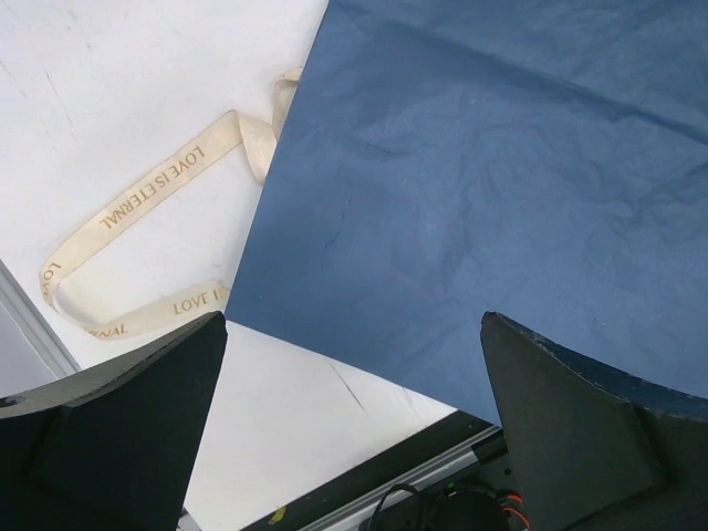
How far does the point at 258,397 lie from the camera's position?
387mm

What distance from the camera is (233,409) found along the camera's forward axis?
392mm

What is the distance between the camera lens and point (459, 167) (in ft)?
1.08

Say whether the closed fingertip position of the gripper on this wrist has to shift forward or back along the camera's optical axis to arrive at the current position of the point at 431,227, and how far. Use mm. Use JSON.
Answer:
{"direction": "forward", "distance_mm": 192}

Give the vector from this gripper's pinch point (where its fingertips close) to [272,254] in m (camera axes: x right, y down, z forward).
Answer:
(-0.064, -0.042, 0.206)

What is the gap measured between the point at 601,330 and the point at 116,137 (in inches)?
16.77

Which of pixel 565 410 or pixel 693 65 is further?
pixel 693 65

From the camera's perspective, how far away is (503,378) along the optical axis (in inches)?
4.94

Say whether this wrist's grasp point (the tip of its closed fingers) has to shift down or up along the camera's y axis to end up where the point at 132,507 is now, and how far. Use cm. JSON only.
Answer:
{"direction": "down", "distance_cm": 2.8}

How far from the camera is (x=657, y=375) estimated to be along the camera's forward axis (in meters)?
0.34

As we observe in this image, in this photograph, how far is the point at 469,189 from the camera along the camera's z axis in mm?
333

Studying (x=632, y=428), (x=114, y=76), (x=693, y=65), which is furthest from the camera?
(x=114, y=76)

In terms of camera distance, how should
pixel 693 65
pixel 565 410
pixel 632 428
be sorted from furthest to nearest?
1. pixel 693 65
2. pixel 565 410
3. pixel 632 428

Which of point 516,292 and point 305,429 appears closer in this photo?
point 516,292

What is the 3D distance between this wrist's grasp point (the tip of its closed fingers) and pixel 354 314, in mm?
210

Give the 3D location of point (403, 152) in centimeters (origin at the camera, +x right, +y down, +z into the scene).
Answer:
(3.9, -10.3, 33.2)

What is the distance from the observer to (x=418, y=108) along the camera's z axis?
12.80 inches

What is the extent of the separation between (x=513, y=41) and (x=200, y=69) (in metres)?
0.24

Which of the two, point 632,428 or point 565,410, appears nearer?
point 632,428

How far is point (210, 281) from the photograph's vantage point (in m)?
0.37

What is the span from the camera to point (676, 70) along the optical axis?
0.30 metres

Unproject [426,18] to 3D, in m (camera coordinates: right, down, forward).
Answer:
(0.054, -0.197, 0.312)

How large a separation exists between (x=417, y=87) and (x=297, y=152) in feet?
0.34

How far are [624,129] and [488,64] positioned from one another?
0.11 metres

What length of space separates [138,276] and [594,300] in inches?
14.99

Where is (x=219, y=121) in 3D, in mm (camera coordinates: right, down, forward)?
(-107, -132, 345)

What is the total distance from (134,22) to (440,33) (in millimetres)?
241
